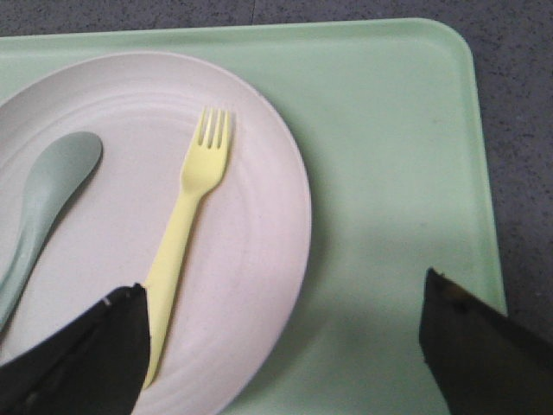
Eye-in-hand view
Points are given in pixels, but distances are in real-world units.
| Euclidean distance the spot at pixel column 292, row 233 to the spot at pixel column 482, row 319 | 0.137 meters |
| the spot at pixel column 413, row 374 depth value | 0.204 meters |
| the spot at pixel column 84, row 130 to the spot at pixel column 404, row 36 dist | 0.219 meters |
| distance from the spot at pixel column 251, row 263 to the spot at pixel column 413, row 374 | 0.098 meters |
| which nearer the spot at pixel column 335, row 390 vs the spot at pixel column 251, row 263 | the spot at pixel column 335, row 390 |
